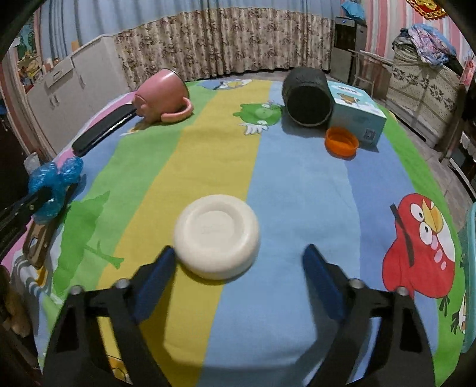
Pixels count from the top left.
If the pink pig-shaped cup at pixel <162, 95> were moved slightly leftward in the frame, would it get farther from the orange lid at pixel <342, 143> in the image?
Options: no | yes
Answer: yes
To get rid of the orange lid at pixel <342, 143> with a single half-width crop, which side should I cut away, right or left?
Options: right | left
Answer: right
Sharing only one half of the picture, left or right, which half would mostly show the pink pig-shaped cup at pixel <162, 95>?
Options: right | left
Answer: left
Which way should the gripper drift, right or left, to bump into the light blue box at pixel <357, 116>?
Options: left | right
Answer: right
